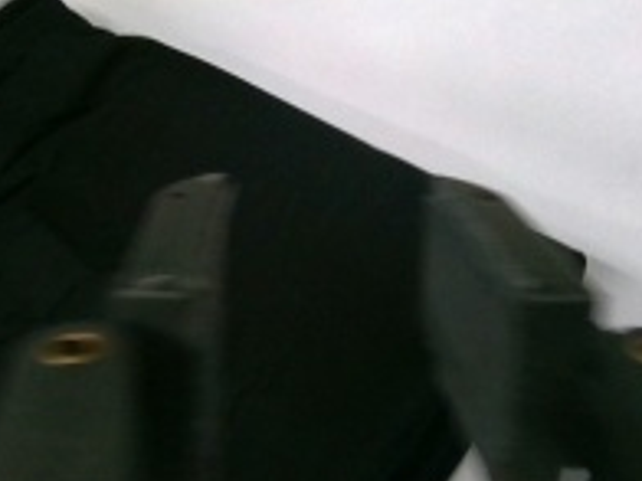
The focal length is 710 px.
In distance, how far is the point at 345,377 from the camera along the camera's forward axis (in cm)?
16.2

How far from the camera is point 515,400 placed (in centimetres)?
7.2

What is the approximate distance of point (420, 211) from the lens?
180mm

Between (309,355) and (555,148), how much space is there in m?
0.086

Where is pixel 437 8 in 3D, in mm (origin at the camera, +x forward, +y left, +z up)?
(232, -38, 77)

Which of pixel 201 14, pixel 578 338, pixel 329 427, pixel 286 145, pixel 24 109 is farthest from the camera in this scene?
pixel 201 14

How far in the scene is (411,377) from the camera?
157 mm

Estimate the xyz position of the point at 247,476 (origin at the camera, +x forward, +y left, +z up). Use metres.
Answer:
(0.159, 0.017, -0.051)

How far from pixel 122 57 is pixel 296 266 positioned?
113 millimetres

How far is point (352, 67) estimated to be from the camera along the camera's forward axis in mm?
229

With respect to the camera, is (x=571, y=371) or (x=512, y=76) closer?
(x=571, y=371)

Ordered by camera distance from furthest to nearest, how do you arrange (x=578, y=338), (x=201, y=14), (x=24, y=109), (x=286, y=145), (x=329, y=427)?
(x=201, y=14) → (x=24, y=109) → (x=286, y=145) → (x=329, y=427) → (x=578, y=338)

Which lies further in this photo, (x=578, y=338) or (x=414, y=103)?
(x=414, y=103)

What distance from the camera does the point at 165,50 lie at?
245mm

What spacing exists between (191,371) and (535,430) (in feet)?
0.111

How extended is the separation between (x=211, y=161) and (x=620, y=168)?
11.2 cm

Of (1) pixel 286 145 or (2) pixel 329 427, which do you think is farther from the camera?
(1) pixel 286 145

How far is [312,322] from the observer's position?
0.172m

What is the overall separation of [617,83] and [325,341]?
0.354 feet

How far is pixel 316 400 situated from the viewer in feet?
0.531

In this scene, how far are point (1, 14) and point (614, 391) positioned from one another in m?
0.239

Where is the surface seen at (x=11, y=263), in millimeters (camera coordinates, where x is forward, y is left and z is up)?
(208, 93, -7)

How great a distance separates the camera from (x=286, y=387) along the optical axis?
0.166m
